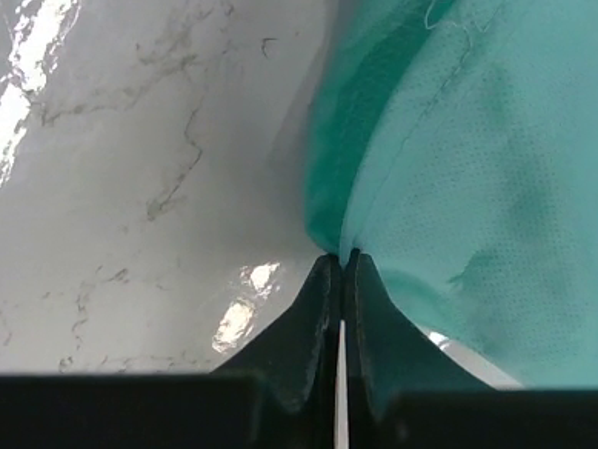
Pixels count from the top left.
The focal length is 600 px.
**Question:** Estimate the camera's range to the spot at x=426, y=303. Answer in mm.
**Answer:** about 170 mm

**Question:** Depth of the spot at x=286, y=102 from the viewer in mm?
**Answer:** about 142 mm

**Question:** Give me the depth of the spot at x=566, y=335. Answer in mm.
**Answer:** about 174 mm

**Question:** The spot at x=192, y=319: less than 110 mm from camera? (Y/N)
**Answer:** N

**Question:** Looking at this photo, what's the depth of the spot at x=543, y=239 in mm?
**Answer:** about 163 mm

